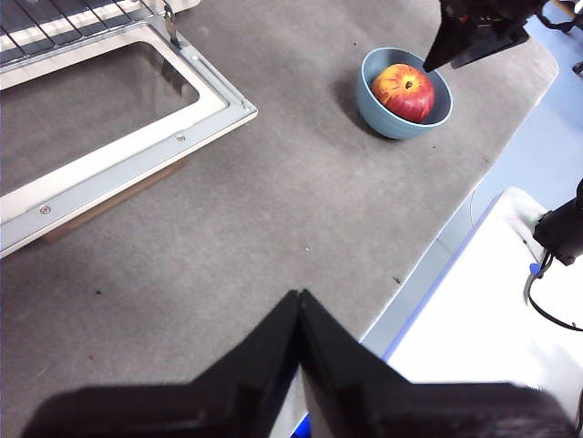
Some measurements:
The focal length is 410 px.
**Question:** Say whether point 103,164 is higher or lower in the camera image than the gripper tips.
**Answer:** Higher.

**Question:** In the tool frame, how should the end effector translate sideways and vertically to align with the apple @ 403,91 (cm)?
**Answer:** Right by 12 cm / up by 4 cm.

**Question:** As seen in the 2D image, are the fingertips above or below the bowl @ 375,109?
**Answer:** Below.

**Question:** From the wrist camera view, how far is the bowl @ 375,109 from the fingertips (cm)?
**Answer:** 38 cm.

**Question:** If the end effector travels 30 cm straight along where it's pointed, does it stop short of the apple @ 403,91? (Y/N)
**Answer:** Y.

